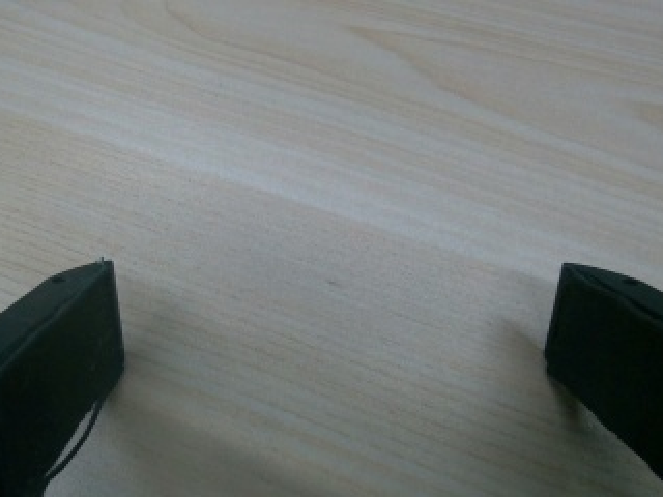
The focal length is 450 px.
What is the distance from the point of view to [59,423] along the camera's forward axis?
0.058 meters

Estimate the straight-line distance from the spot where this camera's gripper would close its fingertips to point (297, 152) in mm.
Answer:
38

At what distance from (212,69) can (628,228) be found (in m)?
0.124

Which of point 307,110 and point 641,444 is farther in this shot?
point 307,110

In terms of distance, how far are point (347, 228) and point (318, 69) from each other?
0.187 ft

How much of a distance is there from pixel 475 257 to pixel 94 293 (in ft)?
0.279

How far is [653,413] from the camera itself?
0.072 m

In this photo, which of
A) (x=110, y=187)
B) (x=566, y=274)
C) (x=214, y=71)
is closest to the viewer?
(x=566, y=274)

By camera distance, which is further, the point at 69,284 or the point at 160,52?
the point at 160,52

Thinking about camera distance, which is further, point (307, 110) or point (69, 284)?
point (307, 110)

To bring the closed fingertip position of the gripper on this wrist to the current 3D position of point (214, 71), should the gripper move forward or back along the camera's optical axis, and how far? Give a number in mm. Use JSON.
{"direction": "forward", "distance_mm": 23}

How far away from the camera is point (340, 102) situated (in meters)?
0.133

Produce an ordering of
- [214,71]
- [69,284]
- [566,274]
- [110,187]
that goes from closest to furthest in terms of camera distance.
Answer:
1. [69,284]
2. [566,274]
3. [110,187]
4. [214,71]

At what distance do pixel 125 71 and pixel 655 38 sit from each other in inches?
6.72

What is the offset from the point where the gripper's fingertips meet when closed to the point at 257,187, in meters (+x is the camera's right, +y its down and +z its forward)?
(-0.018, -0.025, 0.004)

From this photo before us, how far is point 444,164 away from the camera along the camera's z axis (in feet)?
0.412

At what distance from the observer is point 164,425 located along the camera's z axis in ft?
0.290

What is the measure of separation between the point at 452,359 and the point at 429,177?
4.9 centimetres

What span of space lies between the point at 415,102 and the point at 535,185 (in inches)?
1.61

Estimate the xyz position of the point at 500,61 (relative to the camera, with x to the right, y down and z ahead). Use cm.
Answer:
(5.3, -5.9, 14.6)

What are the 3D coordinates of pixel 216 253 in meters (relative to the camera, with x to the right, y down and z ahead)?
(-0.028, 0.001, 0.107)

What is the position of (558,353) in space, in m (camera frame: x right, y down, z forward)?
(0.044, 0.020, 0.092)

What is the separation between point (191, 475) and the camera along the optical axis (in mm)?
85

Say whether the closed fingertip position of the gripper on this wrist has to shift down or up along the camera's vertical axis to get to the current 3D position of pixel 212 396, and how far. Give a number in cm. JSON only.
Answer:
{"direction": "down", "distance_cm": 2.2}

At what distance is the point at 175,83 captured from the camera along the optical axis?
0.434 feet

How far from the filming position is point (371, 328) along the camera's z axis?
10.2 centimetres

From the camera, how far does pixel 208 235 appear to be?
109 mm
